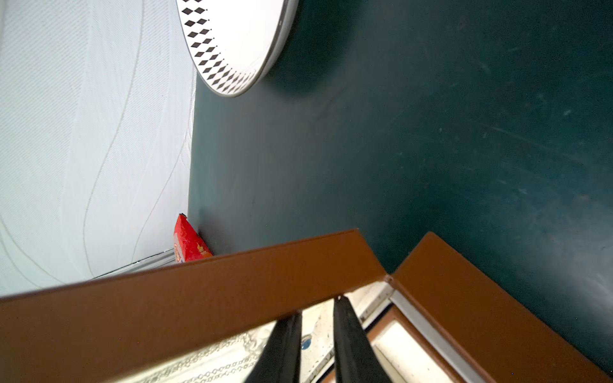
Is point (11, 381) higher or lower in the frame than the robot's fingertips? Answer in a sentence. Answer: Point (11, 381) is lower in the frame.
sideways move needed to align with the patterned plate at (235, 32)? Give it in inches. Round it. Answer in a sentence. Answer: The left-right offset of the patterned plate at (235, 32) with respect to the end effector is 4 in to the left.
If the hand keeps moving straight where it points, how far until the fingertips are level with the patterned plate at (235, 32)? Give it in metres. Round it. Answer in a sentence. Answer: The patterned plate at (235, 32) lies ahead of the gripper tips, along the gripper axis, by 0.23 m.
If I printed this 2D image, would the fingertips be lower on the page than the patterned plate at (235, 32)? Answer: Yes.
